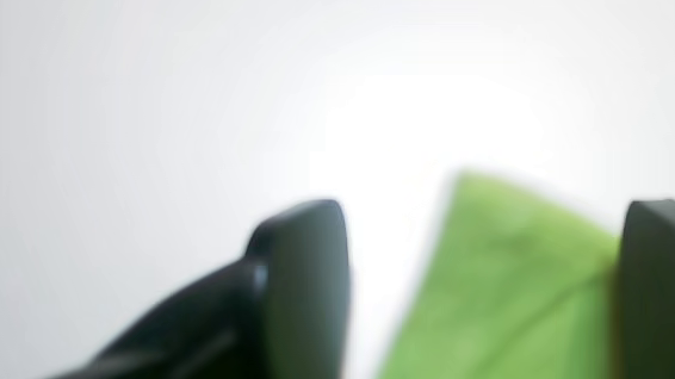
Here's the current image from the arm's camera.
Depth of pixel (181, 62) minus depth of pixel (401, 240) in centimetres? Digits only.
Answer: 3.0
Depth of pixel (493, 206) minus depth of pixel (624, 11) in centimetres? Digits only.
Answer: -2.2
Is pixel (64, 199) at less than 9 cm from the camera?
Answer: No
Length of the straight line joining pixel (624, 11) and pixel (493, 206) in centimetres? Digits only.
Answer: 6.8
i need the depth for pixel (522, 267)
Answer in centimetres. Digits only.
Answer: 13.6
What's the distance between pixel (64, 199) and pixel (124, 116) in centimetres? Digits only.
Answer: 2.4
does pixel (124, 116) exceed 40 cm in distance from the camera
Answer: No
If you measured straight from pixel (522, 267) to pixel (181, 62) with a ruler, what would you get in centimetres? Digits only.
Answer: 9.8
